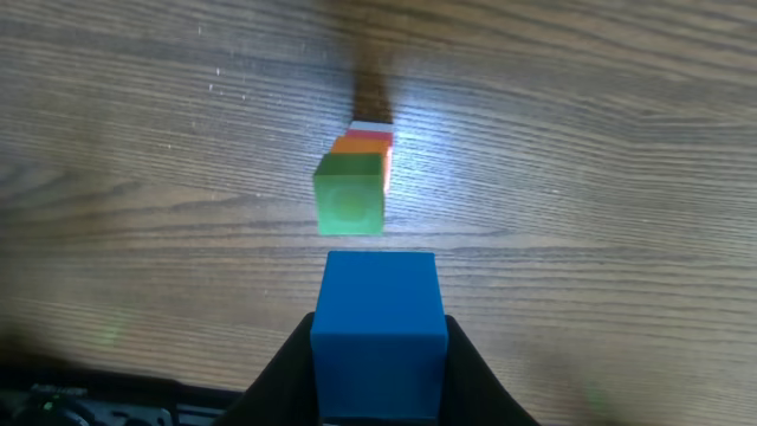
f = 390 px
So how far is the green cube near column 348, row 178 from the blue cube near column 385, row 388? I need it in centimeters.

~8.7cm.

